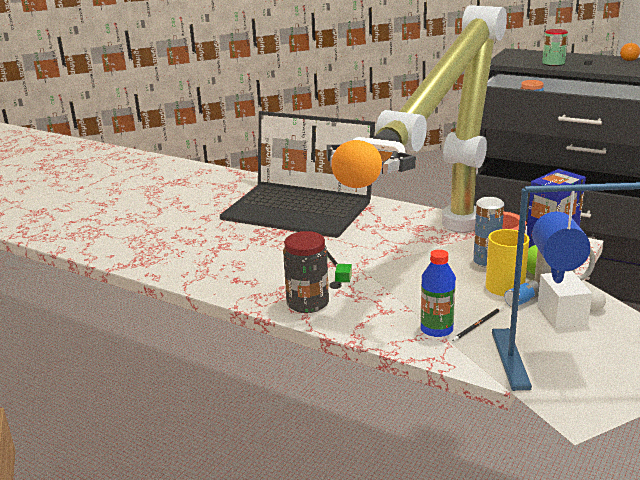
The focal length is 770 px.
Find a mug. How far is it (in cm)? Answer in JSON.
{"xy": [504, 260], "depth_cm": 140.2}
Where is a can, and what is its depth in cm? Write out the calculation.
Location: (486, 226)
Edges: (486, 267), (490, 197)
Size in pixels = √((490 - 486)² + (267 - 197)²) = 70 px
Real size ≈ 14.1 cm
Distance from the camera = focal length × real size / size in pixels = 770 × 14.1 / 70 = 155.1 cm
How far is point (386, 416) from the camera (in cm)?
223.6
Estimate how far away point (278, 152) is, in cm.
190.2
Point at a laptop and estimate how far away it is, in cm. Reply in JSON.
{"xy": [301, 176], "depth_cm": 189.3}
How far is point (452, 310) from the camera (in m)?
1.311
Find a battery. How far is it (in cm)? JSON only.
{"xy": [525, 293], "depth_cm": 139.0}
